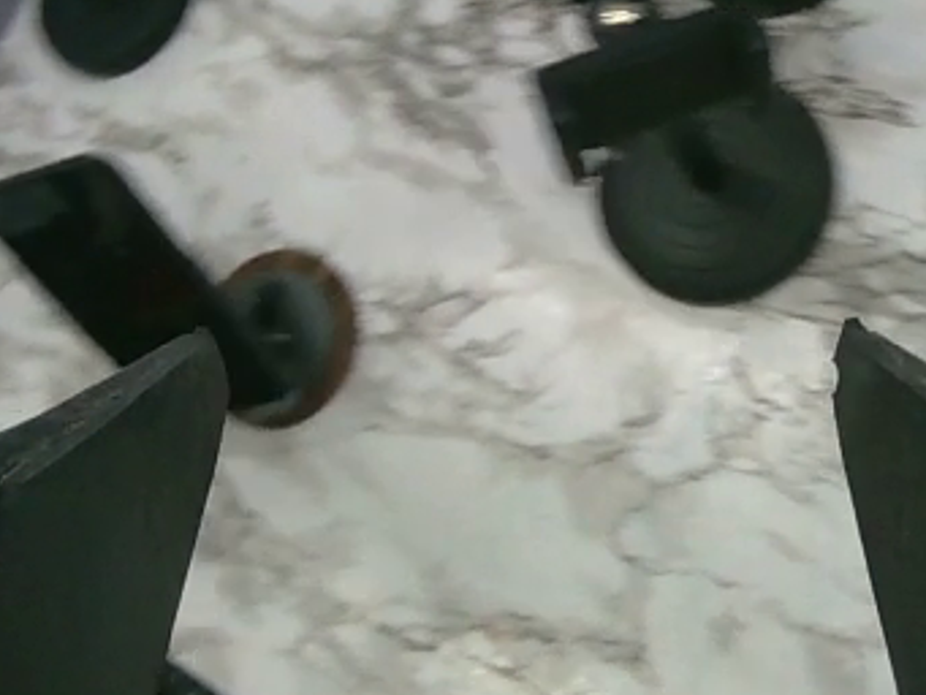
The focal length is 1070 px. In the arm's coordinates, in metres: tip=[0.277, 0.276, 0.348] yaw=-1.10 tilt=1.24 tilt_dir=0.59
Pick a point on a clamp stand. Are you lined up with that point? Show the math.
Clamp stand: pixel (715, 180)
Going straight down, the gripper lands at: (806, 523)
Offset right in the picture: about -0.026 m
Offset up in the picture: about 0.148 m
Picture right, in the arm's axes = (cos(yaw), sin(yaw)) = (cos(-1.10), sin(-1.10)) = (0.454, -0.891)
Picture up, in the arm's axes = (-sin(yaw), cos(yaw)) = (0.891, 0.454)
Move = offset right * picture right + offset up * picture up = -0.026 * (0.454, -0.891) + 0.148 * (0.891, 0.454) = (0.120, 0.090) m
Target = tip + move = (0.277, 0.276) + (0.120, 0.090) = (0.397, 0.366) m
Length of the move = sqrt(0.120^2 + 0.090^2) = 0.150 m
Lined up (within 0.02 m)? 0.150 >= 0.02, so no
